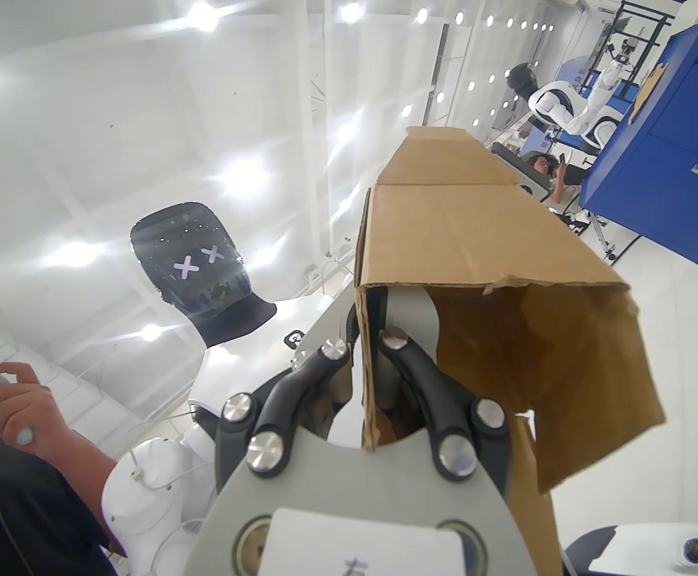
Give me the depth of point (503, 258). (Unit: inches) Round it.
approximately 3 inches

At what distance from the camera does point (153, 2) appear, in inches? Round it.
approximately 89 inches

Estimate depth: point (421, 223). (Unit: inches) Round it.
approximately 4 inches

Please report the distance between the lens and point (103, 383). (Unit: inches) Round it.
approximately 142 inches

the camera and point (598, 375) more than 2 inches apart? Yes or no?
yes

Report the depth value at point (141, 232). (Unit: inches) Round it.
approximately 17 inches

